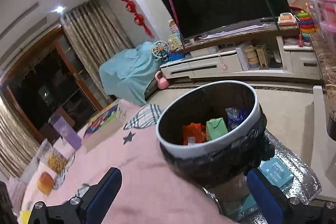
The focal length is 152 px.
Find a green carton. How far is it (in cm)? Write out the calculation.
Location: (216, 127)
Edges: (206, 131), (225, 124)
Apparent size = √((225 - 206)² + (131 - 124)²) = 20 px
True size ≈ 3.8 cm
Depth = focal length · true size / apparent size = 152 · 3.8 / 20 = 28.9 cm
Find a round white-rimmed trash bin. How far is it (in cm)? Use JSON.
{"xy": [208, 143], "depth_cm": 19.7}
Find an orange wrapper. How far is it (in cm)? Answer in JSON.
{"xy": [193, 133], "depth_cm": 33.8}
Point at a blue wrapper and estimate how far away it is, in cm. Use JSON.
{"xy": [236, 115], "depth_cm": 30.0}
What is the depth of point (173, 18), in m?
1.341
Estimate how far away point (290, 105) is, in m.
0.800
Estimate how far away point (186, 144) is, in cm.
34.0
